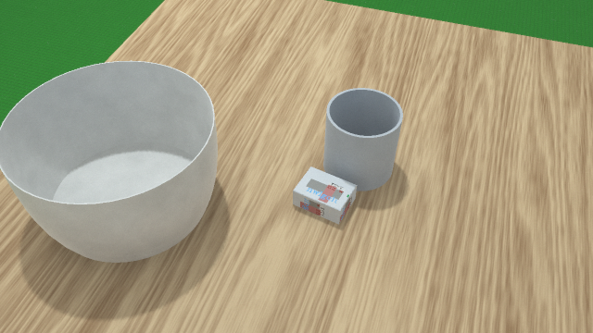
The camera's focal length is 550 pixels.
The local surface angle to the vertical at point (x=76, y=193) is 90 degrees.
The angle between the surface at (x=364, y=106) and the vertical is 0 degrees.
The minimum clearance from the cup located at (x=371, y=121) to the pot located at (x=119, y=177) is 5.7 in.
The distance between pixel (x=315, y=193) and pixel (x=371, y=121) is 5.8 in.
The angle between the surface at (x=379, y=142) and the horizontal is 90 degrees.
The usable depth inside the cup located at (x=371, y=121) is 3.8 in.
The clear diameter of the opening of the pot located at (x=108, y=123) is 9.7 in.
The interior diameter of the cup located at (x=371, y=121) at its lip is 3.6 in.
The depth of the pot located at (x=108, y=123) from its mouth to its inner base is 5.2 in.
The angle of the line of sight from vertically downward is 44 degrees.
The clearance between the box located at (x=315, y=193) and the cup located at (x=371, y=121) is 0.4 in.
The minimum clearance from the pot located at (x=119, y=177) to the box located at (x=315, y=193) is 4.0 in.
